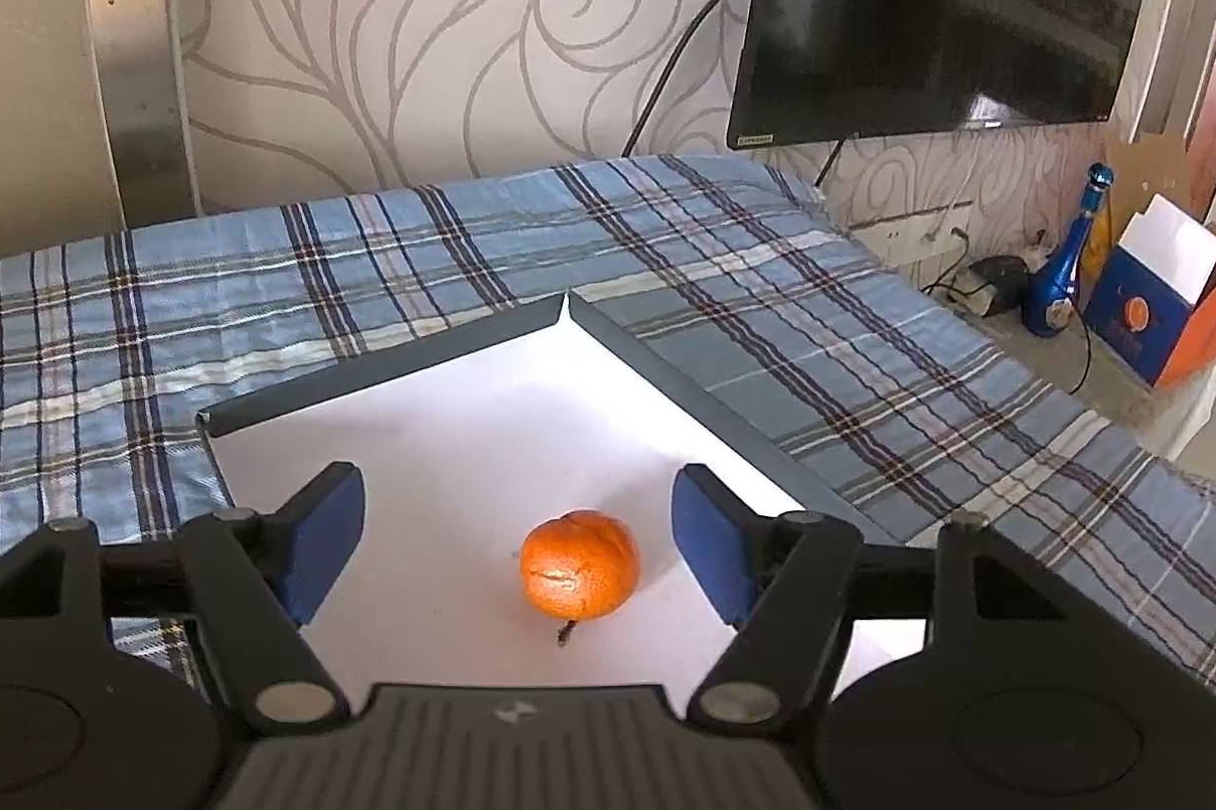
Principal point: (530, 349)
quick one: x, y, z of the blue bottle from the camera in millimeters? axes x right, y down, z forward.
(887, 1, 1033)
